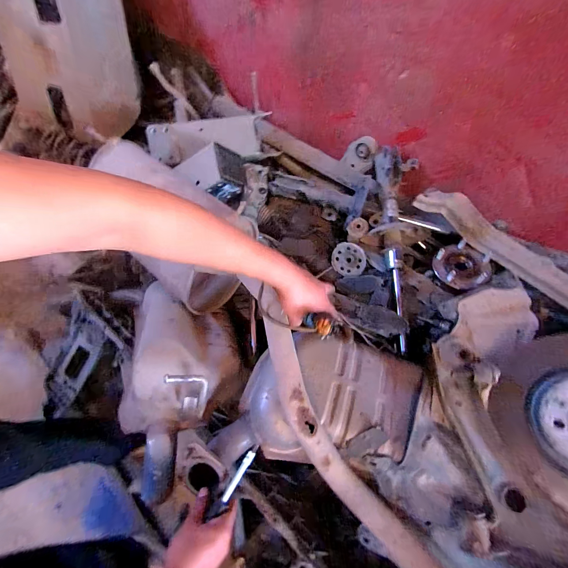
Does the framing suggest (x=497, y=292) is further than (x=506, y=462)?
Yes

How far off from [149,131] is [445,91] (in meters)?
0.849

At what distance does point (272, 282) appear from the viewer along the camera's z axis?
1.248ft

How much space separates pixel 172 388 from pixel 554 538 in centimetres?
67.1

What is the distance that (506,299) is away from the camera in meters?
0.633

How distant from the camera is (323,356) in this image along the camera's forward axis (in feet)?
1.841

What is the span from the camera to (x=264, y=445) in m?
0.521

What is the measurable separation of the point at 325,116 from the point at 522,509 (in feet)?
3.451

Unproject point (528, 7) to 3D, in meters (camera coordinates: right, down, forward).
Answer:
(0.424, -0.479, 0.498)

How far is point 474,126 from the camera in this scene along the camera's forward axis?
0.669 metres

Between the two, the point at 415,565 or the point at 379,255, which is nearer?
the point at 415,565

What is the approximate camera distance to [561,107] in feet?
1.833

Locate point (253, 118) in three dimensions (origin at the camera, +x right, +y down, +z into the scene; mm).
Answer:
(-89, -490, 849)

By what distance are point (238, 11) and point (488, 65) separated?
0.800m

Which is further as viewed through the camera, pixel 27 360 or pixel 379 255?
pixel 27 360

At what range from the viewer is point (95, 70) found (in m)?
1.286

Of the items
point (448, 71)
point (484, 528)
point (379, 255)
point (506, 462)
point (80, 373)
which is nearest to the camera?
point (484, 528)

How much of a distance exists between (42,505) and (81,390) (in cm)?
32.6

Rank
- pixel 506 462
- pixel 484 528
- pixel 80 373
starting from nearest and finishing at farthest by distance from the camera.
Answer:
pixel 484 528 → pixel 506 462 → pixel 80 373

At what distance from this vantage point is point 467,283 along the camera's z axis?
700 mm

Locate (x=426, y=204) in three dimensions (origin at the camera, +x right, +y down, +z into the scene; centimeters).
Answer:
(34.5, -19.1, 69.4)

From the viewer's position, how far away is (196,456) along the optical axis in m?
0.463

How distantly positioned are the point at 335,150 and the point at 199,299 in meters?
0.658
